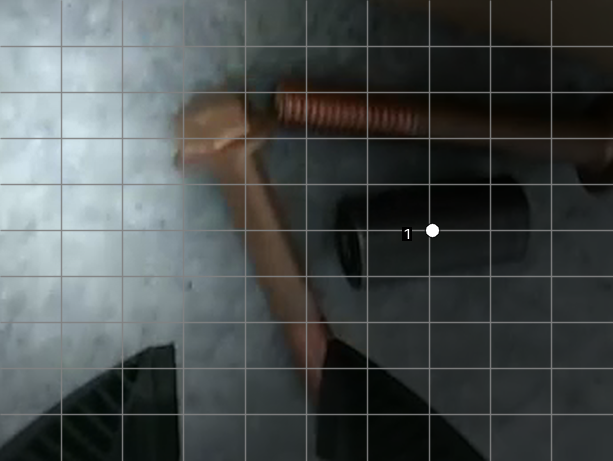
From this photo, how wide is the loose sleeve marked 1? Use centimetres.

1.8 centimeters

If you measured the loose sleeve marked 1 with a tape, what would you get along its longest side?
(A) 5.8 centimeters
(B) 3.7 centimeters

(B) 3.7 centimeters

